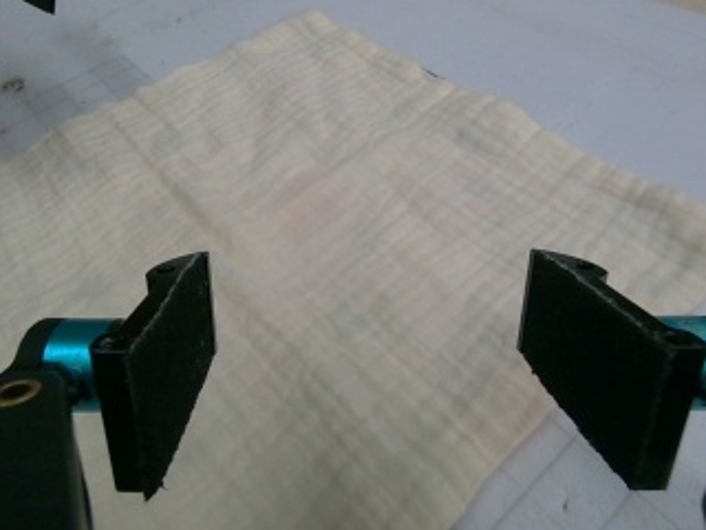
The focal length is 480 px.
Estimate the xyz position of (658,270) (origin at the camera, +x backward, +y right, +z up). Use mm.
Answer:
(-191, 116, -2)

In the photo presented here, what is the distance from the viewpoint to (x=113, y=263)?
0.211 meters

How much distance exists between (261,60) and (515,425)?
25.8 centimetres

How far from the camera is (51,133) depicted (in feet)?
0.901

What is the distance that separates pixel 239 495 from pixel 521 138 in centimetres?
20.2

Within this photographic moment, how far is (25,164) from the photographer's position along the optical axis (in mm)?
259

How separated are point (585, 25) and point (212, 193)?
24.4 cm

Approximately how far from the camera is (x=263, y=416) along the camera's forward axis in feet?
0.540

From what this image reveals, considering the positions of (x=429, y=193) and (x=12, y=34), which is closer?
(x=429, y=193)

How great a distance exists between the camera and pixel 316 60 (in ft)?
0.979

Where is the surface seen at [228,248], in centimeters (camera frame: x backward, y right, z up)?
(-21.1, -5.6, 0.7)

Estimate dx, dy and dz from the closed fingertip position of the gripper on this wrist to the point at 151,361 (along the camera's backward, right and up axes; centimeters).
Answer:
(4.0, -3.2, -0.9)

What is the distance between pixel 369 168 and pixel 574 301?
6.23 inches

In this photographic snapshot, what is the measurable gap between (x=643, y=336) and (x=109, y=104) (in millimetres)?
310

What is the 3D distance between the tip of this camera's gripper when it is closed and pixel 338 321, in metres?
0.075

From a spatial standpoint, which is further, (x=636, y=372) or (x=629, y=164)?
(x=629, y=164)

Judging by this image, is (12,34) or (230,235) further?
(12,34)

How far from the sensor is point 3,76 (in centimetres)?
32.1

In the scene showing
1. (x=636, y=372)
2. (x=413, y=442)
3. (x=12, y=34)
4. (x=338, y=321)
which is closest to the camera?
(x=636, y=372)

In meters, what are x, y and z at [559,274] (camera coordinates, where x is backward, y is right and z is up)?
(-0.095, 0.039, -0.002)

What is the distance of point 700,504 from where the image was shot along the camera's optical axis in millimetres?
143

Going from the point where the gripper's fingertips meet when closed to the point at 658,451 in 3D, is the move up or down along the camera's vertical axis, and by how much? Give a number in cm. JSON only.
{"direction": "down", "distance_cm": 2.1}

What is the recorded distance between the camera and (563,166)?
0.228 m

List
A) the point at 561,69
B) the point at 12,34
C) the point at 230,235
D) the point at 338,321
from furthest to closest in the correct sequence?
1. the point at 12,34
2. the point at 561,69
3. the point at 230,235
4. the point at 338,321

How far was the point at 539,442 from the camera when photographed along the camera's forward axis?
0.155 metres

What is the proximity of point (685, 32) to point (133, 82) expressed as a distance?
33.1cm

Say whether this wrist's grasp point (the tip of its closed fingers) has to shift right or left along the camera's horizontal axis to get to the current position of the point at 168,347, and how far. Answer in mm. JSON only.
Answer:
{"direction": "left", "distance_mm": 32}
